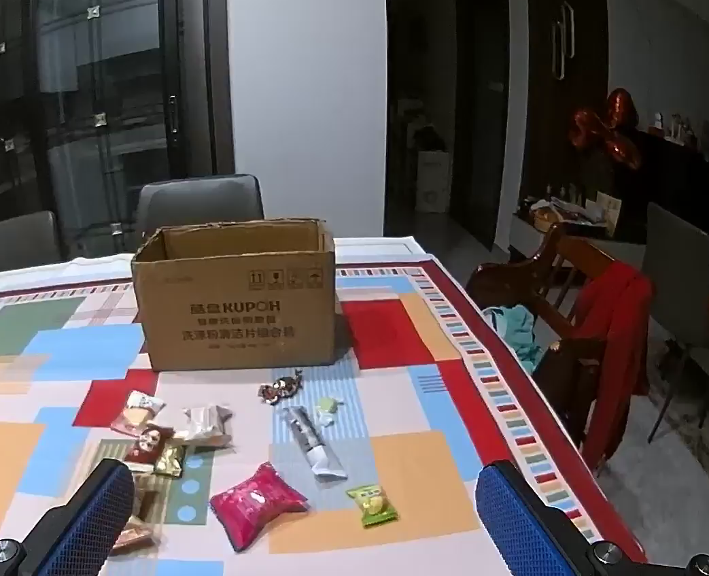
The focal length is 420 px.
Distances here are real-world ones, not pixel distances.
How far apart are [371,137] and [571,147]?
1679 mm

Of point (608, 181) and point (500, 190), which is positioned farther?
point (500, 190)

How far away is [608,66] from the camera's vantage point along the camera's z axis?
2230mm

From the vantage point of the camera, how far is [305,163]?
1.593 meters

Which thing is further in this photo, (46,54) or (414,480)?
(46,54)

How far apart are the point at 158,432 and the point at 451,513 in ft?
0.966

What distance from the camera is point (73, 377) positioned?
0.462m

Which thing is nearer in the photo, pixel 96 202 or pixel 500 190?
pixel 96 202

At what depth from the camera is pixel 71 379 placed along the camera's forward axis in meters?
0.459

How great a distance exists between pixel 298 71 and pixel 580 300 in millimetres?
1250

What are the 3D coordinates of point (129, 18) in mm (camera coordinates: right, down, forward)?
(-866, -1156, 1283)

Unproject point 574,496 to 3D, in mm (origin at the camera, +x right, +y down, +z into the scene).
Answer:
(223, 194, 333)

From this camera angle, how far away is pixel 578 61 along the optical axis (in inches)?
85.91

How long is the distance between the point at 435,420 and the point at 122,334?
0.468m

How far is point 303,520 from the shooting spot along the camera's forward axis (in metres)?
0.315

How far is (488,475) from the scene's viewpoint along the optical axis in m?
0.100

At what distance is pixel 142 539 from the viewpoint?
27.4 centimetres
